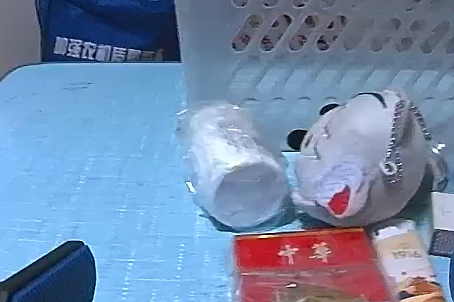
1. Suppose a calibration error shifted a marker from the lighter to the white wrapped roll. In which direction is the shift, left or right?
left
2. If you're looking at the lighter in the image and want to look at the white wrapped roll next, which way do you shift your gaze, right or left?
left
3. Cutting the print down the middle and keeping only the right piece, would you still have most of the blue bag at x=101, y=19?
no
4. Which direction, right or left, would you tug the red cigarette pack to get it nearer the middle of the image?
left
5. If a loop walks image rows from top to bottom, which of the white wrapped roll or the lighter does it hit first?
the white wrapped roll
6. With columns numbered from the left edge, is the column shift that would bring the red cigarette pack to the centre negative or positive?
negative
